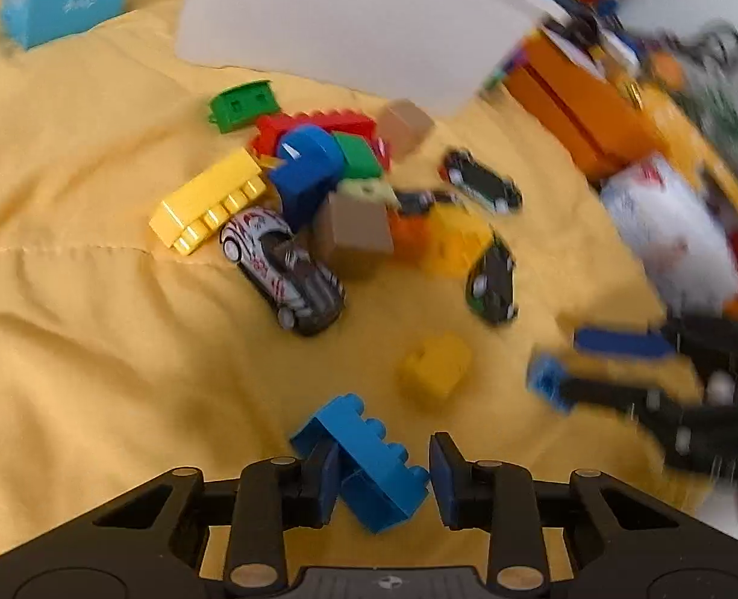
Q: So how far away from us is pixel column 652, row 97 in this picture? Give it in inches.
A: Estimated at 18.4 in.
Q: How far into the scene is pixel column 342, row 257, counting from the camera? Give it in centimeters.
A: About 19.6 cm.
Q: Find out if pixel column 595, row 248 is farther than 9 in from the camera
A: yes
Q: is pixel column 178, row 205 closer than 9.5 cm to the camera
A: no
